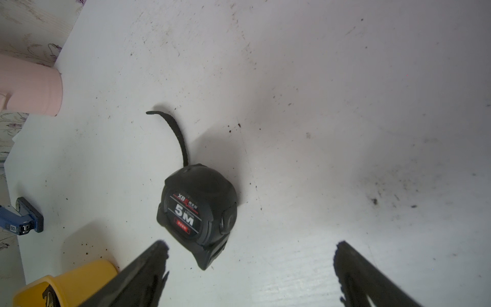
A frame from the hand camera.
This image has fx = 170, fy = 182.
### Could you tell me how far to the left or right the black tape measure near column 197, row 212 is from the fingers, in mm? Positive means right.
-41

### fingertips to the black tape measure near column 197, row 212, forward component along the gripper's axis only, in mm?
41

